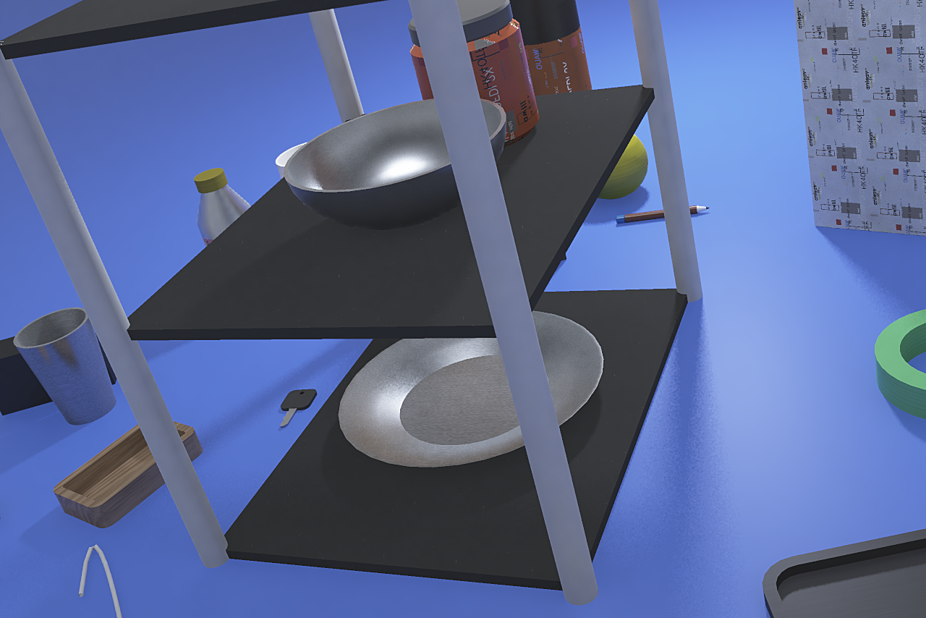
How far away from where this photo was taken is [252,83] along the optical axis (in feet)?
6.217

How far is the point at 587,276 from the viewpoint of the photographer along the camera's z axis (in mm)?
1001

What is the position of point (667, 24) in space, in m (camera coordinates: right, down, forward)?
(0.302, -0.419, 1.614)

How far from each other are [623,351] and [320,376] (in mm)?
270

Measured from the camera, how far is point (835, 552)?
2.044 feet

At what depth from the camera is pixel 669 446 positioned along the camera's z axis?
2.489ft

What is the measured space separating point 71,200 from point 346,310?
0.174 meters

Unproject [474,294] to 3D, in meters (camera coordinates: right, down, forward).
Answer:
(0.007, -0.008, 0.609)

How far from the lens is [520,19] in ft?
3.749

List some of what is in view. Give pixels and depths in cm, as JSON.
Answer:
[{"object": "cup", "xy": [69, 364], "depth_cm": 95.0}, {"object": "bowl", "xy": [383, 161], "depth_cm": 78.2}]

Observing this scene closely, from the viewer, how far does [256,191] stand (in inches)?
55.61

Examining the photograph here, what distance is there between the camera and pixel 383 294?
636 millimetres

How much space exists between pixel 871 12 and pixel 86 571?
0.726 m

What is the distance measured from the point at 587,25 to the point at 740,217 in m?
0.772

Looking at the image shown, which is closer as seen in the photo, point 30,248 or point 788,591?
point 788,591

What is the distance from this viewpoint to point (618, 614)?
63.5 centimetres

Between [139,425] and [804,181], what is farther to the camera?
[804,181]

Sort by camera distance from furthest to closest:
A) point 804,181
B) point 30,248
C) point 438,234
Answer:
point 30,248
point 804,181
point 438,234
